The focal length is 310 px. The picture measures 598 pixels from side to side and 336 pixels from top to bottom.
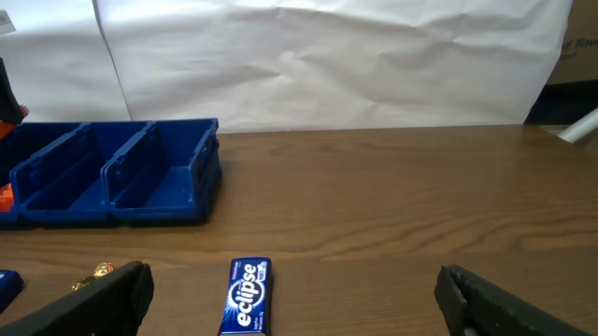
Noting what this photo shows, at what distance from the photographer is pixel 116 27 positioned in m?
0.508

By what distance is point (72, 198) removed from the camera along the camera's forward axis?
414mm

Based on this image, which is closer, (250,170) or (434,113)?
(250,170)

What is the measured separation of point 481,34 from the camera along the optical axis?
54.4 cm

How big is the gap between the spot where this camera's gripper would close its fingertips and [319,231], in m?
0.272

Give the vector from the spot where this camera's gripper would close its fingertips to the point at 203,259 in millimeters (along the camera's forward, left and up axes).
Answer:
(229, 102, -65)

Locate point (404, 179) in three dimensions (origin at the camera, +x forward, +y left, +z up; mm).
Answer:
(463, -162, -13)

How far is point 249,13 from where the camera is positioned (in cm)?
51.1

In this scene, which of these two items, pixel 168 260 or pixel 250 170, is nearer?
pixel 168 260

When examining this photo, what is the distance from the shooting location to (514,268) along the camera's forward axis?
312mm

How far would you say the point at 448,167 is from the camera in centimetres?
49.5

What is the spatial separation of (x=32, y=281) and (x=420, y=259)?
39.8 cm

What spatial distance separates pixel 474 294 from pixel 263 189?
376 millimetres

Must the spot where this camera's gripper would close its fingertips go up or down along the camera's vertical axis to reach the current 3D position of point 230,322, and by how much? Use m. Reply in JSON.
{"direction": "down", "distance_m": 0.090}

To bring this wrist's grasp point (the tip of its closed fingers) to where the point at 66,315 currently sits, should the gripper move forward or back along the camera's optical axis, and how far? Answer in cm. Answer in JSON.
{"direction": "back", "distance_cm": 3.7}

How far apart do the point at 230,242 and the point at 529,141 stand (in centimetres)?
58.0

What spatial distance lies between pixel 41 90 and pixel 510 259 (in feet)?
2.543

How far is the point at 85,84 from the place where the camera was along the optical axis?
1.818 ft

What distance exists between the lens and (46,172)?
0.373 meters

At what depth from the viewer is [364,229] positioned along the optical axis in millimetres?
369

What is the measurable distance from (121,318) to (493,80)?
0.702 metres

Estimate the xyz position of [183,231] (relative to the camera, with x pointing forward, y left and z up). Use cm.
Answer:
(37.0, 13.7, -7.3)

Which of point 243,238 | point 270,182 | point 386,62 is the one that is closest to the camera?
point 243,238

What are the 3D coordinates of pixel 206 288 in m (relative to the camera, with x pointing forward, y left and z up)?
(0.296, 0.089, -0.115)

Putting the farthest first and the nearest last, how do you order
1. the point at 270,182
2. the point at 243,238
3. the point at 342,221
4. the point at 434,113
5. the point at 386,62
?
the point at 434,113 → the point at 386,62 → the point at 270,182 → the point at 342,221 → the point at 243,238

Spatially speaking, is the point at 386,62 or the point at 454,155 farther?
the point at 386,62

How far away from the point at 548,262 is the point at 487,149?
27.5 centimetres
